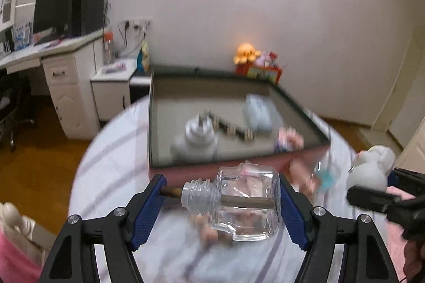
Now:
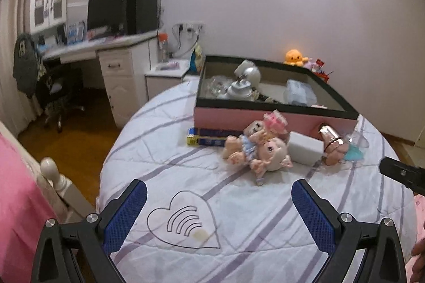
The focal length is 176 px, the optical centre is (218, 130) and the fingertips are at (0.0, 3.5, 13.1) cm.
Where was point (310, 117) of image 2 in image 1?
[282, 157]
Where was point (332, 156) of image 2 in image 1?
[305, 192]
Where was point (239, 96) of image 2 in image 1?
[200, 143]
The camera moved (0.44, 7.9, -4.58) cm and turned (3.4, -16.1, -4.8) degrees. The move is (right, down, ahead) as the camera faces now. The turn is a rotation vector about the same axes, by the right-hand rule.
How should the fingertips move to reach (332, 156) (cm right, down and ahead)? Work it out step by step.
In image 1: (305, 192)
Lens distortion: too large to triangulate
Depth ≈ 20.6 cm
Right of the camera ≈ 16.0 cm
Down from the camera ≈ 3.6 cm
Offset = (right, down, depth) - fingertips = (16.0, 3.6, 20.6) - (0.0, 3.5, 13.1) = (16.0, 0.1, 7.5) cm
Between the fingers? no
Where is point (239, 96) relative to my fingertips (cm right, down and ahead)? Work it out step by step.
In image 1: (200, 143)
Lens distortion: small
With the camera's turn undone = (200, 143) rotated by (-3.4, 16.1, 4.8) degrees = (248, 154)
Shift in y = 154 - 96 = 58 px
Pixels from centre = 154 - 130 = 24 px
Depth = (focal length × move down - pixels from centre × move ahead) / shift = (176 × 7.9 - 24 × (-4.58)) / 58 = (1390.4 - (-109.92)) / 58 = 1500.32 / 58 = 25.9 cm
Right of the camera = (x - centre x) × depth / focal length = (239 - 218) × 25.9 / 176 = 3.1 cm
Down from the camera = (y - centre y) × depth / focal length = (96 - 130) × 25.9 / 176 = -5.0 cm
Offset = (right, down, depth) - fingertips = (3.1, -5.0, 25.9) - (0.0, 3.5, 13.1) = (3.1, -8.5, 12.8) cm
Between the fingers? no
